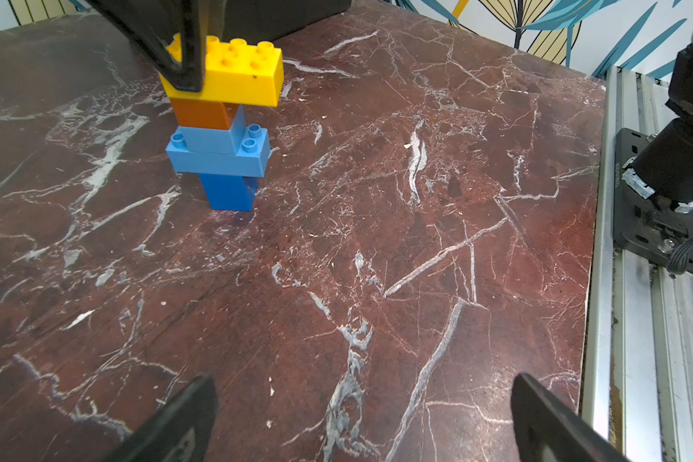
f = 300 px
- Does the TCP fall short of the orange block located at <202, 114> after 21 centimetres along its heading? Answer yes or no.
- no
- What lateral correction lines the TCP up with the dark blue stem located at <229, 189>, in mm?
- 103 millimetres left
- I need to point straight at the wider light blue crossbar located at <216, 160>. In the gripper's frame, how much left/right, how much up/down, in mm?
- 102 millimetres left and 23 millimetres up
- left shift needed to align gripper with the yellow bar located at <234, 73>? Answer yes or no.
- yes
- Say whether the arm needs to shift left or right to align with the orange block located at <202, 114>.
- left
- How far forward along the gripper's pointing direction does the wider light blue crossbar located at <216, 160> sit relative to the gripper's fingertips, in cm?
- 14 centimetres
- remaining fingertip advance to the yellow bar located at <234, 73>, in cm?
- 12 centimetres
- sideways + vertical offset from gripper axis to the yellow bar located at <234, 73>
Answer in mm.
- 70 millimetres left and 77 millimetres up
